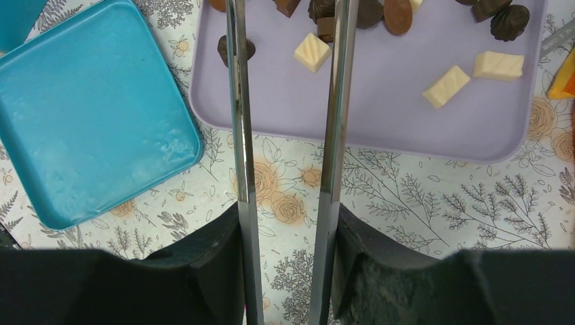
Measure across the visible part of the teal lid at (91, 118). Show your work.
Real size ≈ 19.0 cm
Opposite edges: (47, 30), (131, 198)
Size in pixels = √((131 − 47)² + (198 − 30)²) = 188 px
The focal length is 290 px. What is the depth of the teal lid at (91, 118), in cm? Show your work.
Depth = focal length × real size / size in pixels = 290 × 19.0 / 188 = 29.3 cm
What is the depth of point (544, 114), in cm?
26.5
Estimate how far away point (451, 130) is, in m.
0.268
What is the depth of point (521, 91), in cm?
26.0
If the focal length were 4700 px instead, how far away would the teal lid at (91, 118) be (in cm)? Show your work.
Depth = focal length × real size / size in pixels = 4700 × 19.0 / 188 = 475.0 cm
